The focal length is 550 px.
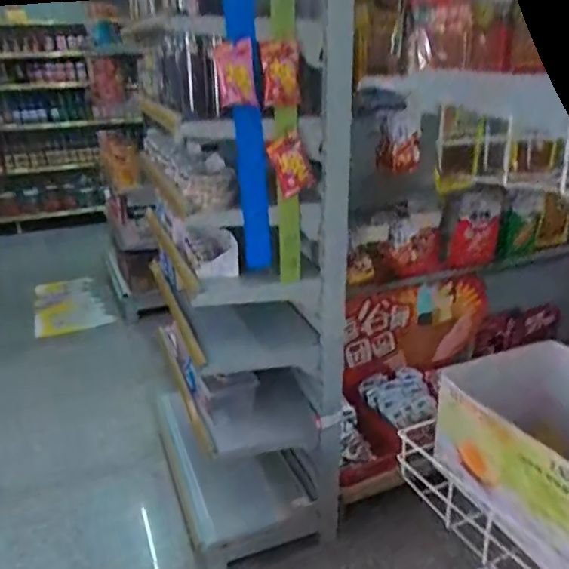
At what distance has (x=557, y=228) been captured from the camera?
202.2cm

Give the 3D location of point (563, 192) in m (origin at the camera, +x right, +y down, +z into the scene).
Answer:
(0.968, -0.318, 1.898)

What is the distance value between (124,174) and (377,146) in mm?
1450

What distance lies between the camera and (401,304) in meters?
1.957

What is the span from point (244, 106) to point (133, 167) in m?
1.343

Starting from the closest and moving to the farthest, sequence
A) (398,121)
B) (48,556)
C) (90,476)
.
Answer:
(398,121), (48,556), (90,476)

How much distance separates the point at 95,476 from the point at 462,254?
1.649m

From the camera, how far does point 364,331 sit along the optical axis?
1978 millimetres

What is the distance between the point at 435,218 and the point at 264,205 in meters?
0.651

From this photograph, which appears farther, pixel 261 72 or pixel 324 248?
pixel 324 248

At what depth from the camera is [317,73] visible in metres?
1.157

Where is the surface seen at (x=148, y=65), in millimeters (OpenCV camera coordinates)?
(-360, -579, 1444)

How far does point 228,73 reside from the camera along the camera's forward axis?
109.4 centimetres

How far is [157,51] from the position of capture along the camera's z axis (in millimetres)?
1340

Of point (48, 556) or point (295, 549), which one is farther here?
point (48, 556)

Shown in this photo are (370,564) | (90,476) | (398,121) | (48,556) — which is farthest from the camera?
(90,476)

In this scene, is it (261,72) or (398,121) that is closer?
(261,72)

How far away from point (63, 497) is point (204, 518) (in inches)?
28.84

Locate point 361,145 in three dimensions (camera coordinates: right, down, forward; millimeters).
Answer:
(186, -337, 1324)

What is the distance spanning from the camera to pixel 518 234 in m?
1.973

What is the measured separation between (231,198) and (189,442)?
1.077 meters

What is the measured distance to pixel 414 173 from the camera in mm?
1522

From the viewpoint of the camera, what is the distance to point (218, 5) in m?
1.285
